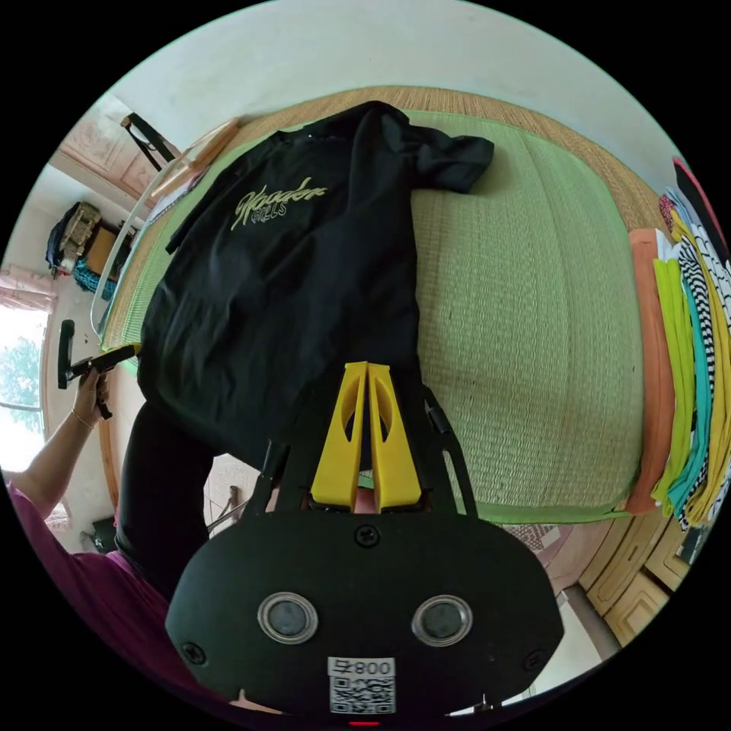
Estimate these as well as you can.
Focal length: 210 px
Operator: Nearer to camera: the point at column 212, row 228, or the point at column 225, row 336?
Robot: the point at column 225, row 336
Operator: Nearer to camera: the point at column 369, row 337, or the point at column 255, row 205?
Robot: the point at column 369, row 337
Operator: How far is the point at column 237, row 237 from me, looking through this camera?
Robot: roughly 31.3 cm
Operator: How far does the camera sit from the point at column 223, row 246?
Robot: roughly 31.9 cm
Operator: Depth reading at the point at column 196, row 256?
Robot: roughly 33.5 cm
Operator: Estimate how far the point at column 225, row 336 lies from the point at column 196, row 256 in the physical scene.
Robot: roughly 26.0 cm
